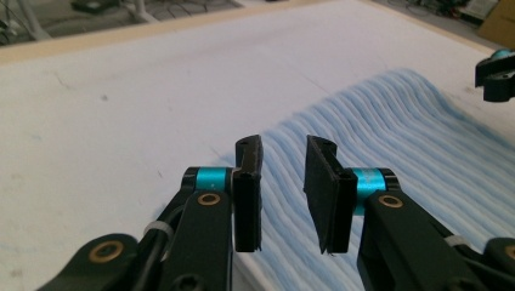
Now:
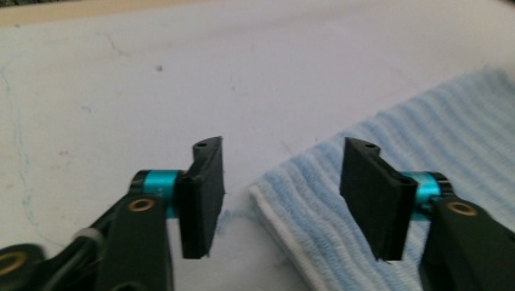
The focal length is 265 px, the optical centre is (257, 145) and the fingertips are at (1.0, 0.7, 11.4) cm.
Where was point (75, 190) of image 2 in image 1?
[28, 206]
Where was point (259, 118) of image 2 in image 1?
[193, 130]
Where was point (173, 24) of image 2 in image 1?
[117, 59]
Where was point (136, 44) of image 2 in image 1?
[82, 78]
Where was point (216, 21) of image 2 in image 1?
[157, 52]
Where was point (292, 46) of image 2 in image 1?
[222, 68]
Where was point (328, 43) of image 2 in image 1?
[254, 62]
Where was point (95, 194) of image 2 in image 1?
[47, 208]
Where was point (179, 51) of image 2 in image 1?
[122, 81]
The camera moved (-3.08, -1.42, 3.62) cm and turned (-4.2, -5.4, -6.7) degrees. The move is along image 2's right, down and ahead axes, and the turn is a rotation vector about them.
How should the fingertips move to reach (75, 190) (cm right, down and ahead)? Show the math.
In image 1: (28, 206)
Lens distortion: small
Without the rotation = (28, 206) rotated by (4.2, 5.4, 6.7) degrees = (67, 159)
Shift in y = 159 - 190 = -31 px
Pixels from centre = 159 - 145 = 14 px
Depth = (focal length · move down - pixels from centre · move ahead) / shift = (265 · (-1.42) - 14 · 3.62) / (-31) = (-376.3 - 50.68) / (-31) = -426.98 / (-31) = 13.8 cm
Right of the camera = (x - centre x) · depth / focal length = (75 - 257) · 13.8 / 265 = -9.5 cm
Down from the camera = (y - centre y) · depth / focal length = (190 - 145) · 13.8 / 265 = 2.3 cm
From the fingertips = (right, down, depth) - fingertips = (-9.5, 2.3, 13.8) - (1.0, 0.7, 11.4) = (-10.5, 1.6, 2.4) cm
Between the fingers? no
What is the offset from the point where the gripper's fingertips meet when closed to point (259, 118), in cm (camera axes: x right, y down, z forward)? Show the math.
In image 1: (193, 130)
Lens distortion: small
Without the rotation = (193, 130) rotated by (4.2, 5.4, 6.7) degrees = (222, 105)
Shift in x = 222 - 259 = -37 px
Pixels from centre = 222 - 257 = -35 px
Depth = (focal length · move right - pixels from centre · move ahead) / shift = (265 · (-3.08) - (-35) · 3.62) / (-37) = (-816.2 - (-126.7)) / (-37) = -689.5 / (-37) = 18.6 cm
Right of the camera = (x - centre x) · depth / focal length = (259 - 257) · 18.6 / 265 = 0.1 cm
Down from the camera = (y - centre y) · depth / focal length = (118 - 145) · 18.6 / 265 = -1.9 cm
From the fingertips = (right, down, depth) - fingertips = (0.1, -1.9, 18.6) - (1.0, 0.7, 11.4) = (-0.9, -2.6, 7.2) cm
Between the fingers? no
